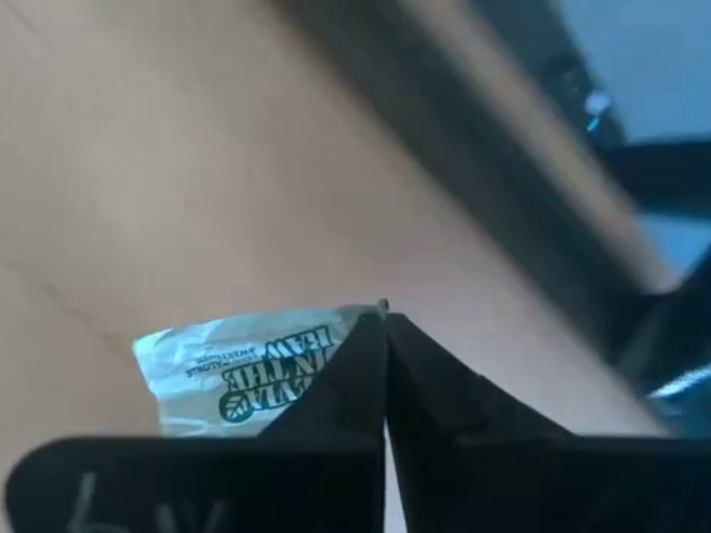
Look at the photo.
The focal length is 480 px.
**Question:** The green-and-white sachet at (249,379) is less than 3 in from camera, true?
**Answer:** no

**Question:** Of the surface at (431,54) and the surface at (488,320), which one is farther from the camera?
**Answer:** the surface at (488,320)

**Question:** Tell me if the surface at (160,218) is beyond 2 in from the camera.
**Answer:** yes

